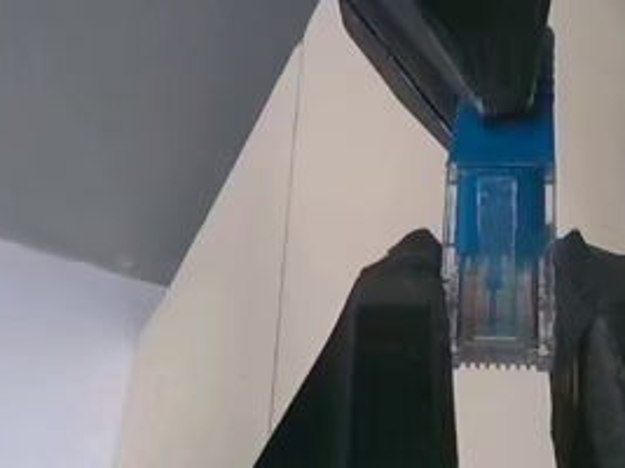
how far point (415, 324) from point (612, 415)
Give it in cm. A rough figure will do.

That's roughly 2 cm.

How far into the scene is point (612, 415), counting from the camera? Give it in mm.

Point (612, 415) sits about 69 mm away.

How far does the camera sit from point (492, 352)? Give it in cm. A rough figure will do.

Maybe 9 cm.

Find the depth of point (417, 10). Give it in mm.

Approximately 91 mm.

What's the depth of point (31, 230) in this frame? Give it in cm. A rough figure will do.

Depth: 89 cm.

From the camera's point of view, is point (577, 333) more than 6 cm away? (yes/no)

Yes

